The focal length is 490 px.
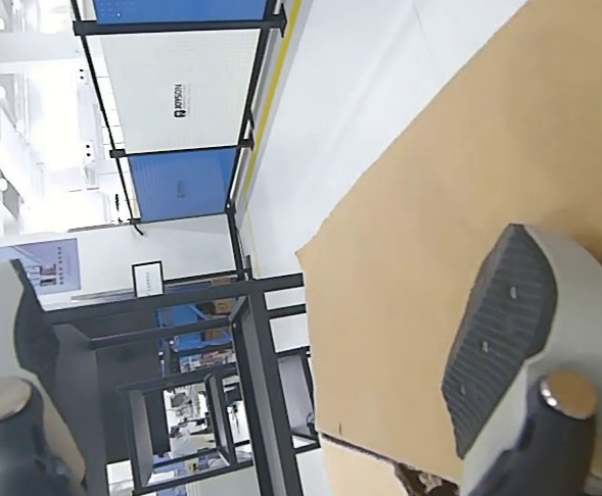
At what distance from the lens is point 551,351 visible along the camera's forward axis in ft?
0.254

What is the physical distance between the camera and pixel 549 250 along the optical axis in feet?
0.292

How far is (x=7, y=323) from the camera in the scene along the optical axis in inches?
3.69

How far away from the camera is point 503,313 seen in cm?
9.3

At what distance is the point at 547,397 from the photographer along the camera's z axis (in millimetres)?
73

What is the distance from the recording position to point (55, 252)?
13.714 feet

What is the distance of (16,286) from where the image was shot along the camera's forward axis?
101mm
